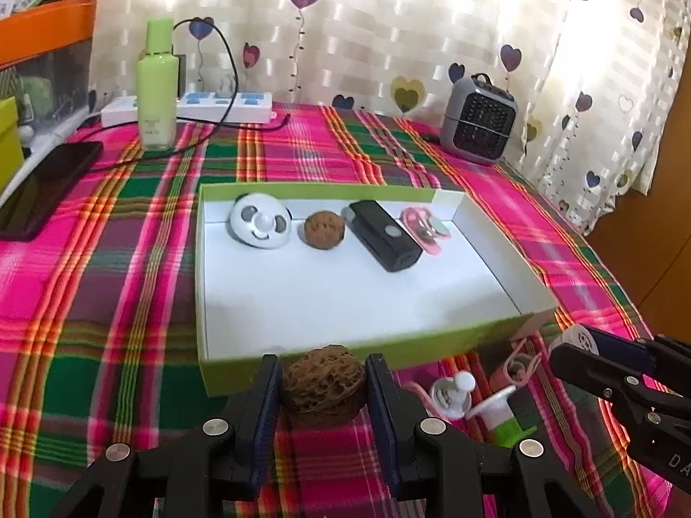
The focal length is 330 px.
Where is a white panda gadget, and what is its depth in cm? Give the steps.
Pixel: (260, 223)
Edges: (229, 216), (291, 225)
Size in pixels = sqrt((291 - 229)^2 + (225 - 216)^2) = 63 px
True size: about 4.5 cm
Depth = focal length * true size / size in pixels = 330 * 4.5 / 63 = 23.6 cm
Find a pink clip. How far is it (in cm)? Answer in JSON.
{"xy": [423, 225], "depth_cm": 26.7}
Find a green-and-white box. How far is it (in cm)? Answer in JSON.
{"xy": [412, 348], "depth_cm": 16.6}
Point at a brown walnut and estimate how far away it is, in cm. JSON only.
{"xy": [323, 386], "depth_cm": 10.5}
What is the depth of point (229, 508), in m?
0.12
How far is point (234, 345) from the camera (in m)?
0.18
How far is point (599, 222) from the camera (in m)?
0.78
